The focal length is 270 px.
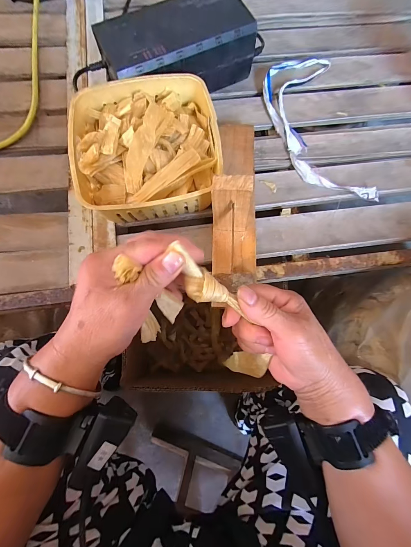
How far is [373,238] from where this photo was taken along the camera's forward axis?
0.388 m

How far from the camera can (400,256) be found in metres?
0.389

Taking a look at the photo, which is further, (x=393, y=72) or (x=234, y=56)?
(x=393, y=72)

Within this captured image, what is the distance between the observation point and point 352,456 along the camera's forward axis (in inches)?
8.81

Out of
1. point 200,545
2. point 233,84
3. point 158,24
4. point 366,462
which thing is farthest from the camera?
point 233,84

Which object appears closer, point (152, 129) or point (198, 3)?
point (152, 129)

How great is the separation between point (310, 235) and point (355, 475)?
0.280 metres

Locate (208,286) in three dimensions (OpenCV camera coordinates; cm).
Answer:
(0.3, 1.0, 21.5)

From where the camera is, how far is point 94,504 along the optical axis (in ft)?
0.959

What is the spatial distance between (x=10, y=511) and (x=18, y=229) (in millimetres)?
337

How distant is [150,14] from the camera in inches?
14.73

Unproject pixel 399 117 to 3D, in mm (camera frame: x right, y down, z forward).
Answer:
(325, -263, 446)

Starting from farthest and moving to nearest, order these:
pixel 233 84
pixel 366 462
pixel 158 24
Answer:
pixel 233 84 → pixel 158 24 → pixel 366 462

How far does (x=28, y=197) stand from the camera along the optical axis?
76.3cm

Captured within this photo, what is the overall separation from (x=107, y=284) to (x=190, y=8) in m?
0.428

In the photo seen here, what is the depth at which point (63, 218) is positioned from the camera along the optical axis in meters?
0.395

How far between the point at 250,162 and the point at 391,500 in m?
0.398

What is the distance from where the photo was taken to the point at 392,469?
0.223 metres

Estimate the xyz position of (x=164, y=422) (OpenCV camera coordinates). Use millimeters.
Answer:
(-100, 366, 650)

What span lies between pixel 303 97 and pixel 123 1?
391 millimetres

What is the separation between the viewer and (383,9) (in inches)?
19.64

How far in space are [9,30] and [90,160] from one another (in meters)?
0.395

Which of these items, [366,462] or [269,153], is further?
[269,153]
